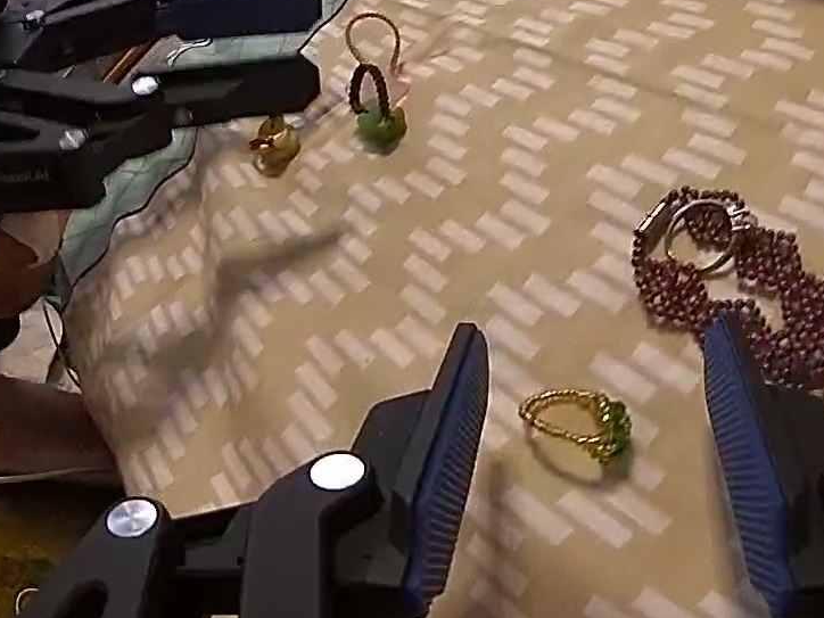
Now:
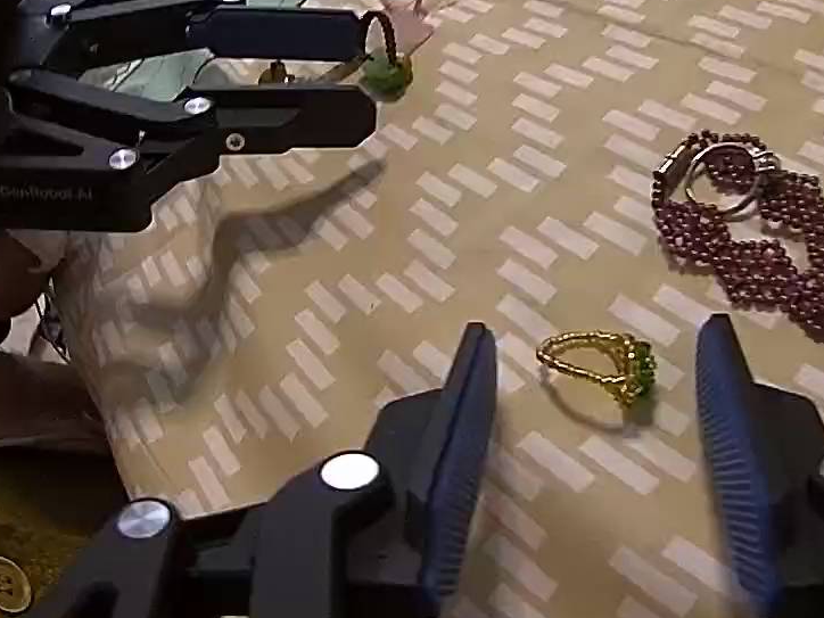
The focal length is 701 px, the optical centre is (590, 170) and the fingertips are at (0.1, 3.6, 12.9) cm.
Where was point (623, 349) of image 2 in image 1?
[600, 409]
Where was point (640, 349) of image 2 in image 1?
[615, 411]
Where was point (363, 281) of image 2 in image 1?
[358, 336]
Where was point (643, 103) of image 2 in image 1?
[626, 157]
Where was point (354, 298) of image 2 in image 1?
[350, 352]
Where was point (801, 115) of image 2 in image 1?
[781, 168]
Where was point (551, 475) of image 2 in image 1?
[531, 527]
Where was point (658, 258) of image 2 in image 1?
[637, 317]
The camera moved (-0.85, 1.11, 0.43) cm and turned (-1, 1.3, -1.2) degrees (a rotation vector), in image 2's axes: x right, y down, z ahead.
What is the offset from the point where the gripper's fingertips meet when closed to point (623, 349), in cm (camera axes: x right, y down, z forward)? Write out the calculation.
Same point in image 1: (600, 409)
Lens distortion: too large to triangulate
Depth by eye ≈ 13.5 cm
Right of the camera = (x - centre x) · depth / focal length = (623 - 590) · 13.5 / 701 = 0.6 cm
Down from the camera = (y - centre y) · depth / focal length = (349 - 170) · 13.5 / 701 = 3.4 cm
Offset = (right, down, depth) - fingertips = (0.6, 3.4, 13.5) - (0.1, 3.6, 12.9) = (0.5, -0.2, 0.6) cm
Between the fingers? maybe
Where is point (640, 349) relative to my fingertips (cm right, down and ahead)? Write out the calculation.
Same point in image 1: (615, 411)
Lens distortion: too large to triangulate
Depth by eye ≈ 12.9 cm
Right of the camera = (x - centre x) · depth / focal length = (640 - 590) · 12.9 / 701 = 0.9 cm
Down from the camera = (y - centre y) · depth / focal length = (349 - 170) · 12.9 / 701 = 3.3 cm
Offset = (right, down, depth) - fingertips = (0.9, 3.3, 12.9) - (0.1, 3.6, 12.9) = (0.8, -0.3, 0.0) cm
Between the fingers? yes
